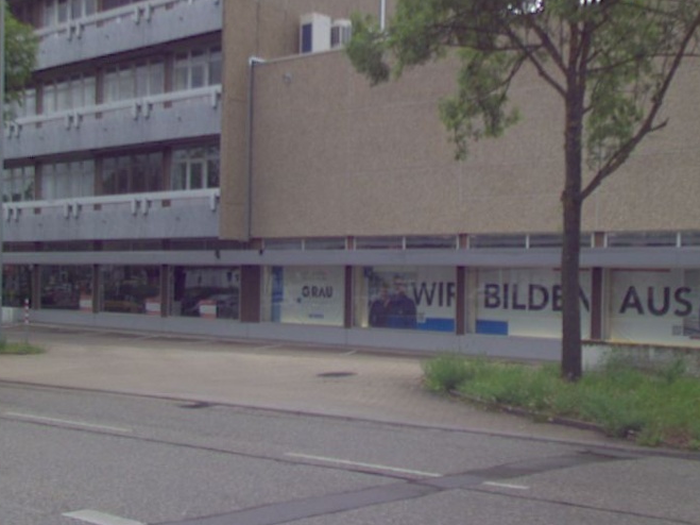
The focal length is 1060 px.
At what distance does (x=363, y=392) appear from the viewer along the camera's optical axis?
705 inches

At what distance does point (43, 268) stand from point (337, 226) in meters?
19.1

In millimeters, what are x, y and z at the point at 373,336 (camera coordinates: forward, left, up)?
(36564, -815, -2468)

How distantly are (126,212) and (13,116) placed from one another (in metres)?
13.8

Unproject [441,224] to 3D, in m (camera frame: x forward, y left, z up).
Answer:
(34.60, -2.98, 1.18)

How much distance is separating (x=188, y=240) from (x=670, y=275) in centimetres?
1913

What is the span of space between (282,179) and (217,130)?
10.5 feet

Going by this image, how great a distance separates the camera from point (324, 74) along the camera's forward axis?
3833 centimetres

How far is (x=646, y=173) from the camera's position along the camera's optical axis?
29809 mm

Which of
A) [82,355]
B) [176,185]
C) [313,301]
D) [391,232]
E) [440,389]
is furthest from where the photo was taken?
[176,185]

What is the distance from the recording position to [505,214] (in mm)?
32980

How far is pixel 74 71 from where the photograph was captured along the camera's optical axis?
160ft

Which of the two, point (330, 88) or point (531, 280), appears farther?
point (330, 88)

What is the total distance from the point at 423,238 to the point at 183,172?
13915mm

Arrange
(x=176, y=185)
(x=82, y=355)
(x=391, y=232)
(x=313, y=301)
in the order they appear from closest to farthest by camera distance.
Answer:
(x=82, y=355)
(x=391, y=232)
(x=313, y=301)
(x=176, y=185)

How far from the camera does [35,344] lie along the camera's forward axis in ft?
107

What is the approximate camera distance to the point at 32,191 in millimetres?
56480

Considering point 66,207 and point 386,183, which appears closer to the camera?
point 386,183

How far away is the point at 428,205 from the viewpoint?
115 ft

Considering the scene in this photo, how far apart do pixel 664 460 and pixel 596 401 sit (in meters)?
2.11

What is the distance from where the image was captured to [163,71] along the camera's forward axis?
44.6m

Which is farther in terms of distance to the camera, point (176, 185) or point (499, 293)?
point (176, 185)

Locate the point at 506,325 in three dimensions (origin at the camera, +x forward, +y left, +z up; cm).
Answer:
(3386, -498, -198)
